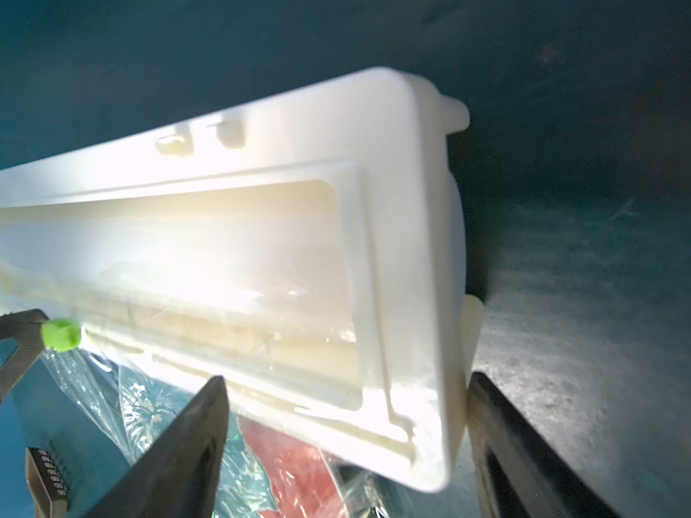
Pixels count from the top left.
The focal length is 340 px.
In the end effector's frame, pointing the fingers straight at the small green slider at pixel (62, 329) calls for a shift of 0.138 metres to the left and 0.036 metres down.
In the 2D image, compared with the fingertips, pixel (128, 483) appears lower.
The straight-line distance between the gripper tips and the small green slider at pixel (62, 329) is 0.156 metres.
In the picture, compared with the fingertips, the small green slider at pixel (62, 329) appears higher.
